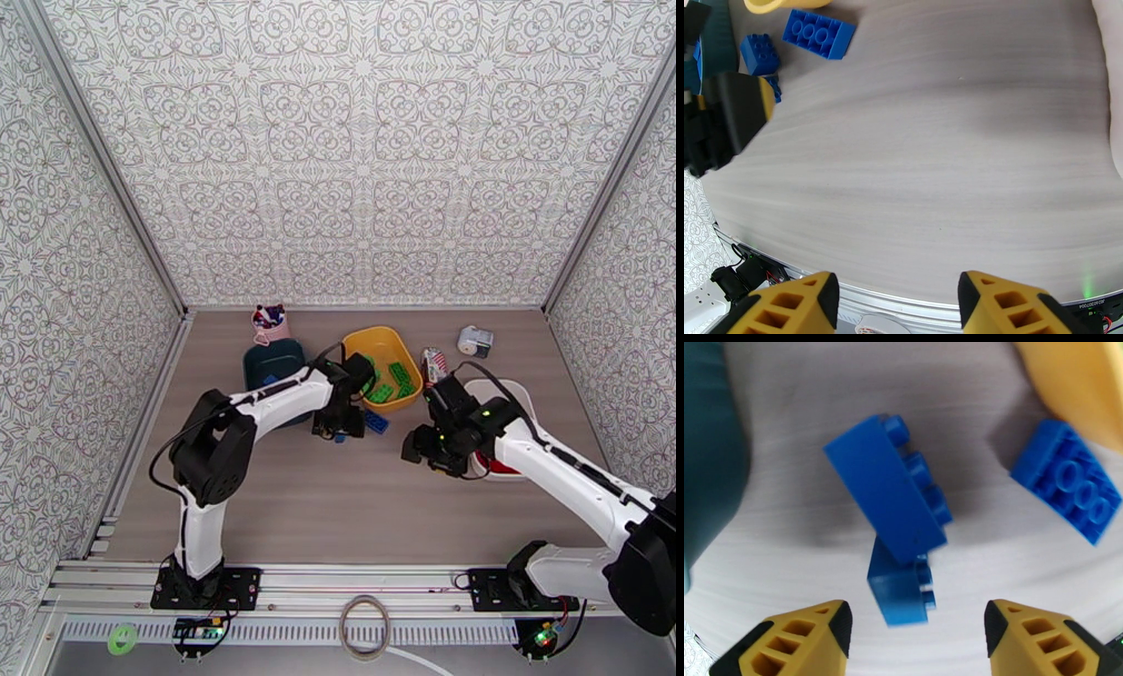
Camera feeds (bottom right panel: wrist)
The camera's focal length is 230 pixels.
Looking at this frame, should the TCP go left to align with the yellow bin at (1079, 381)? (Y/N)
N.
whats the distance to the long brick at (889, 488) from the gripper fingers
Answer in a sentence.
The straight-line distance between the gripper tips and the long brick at (889, 488) is 2.3 in.
